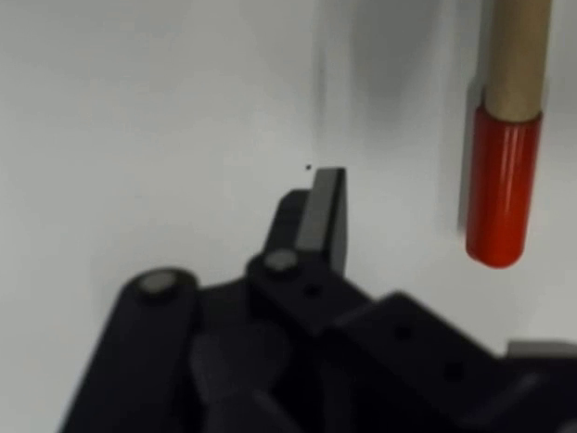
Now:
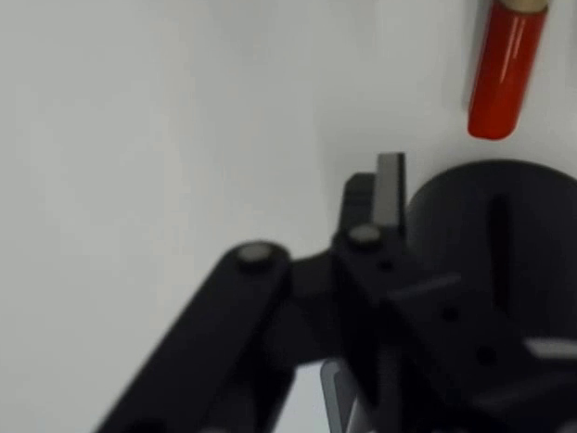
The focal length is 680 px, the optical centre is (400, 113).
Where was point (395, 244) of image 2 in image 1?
on the gripper
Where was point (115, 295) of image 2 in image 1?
out of view
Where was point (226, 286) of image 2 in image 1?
on the gripper
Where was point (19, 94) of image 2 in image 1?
out of view
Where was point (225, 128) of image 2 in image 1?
out of view
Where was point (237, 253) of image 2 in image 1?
on the gripper
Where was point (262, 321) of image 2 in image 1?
on the gripper
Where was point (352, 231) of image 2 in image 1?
on the gripper
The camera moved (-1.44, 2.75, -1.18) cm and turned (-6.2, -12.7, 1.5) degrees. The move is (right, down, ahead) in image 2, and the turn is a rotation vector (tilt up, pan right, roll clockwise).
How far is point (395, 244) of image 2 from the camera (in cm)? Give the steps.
Same point in image 1: it moves with the camera, so can't triangulate
Depth by eye ≈ 12.2 cm
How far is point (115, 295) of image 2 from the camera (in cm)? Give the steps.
Same point in image 1: out of view, so can't triangulate
Depth by eye ≈ 34.3 cm
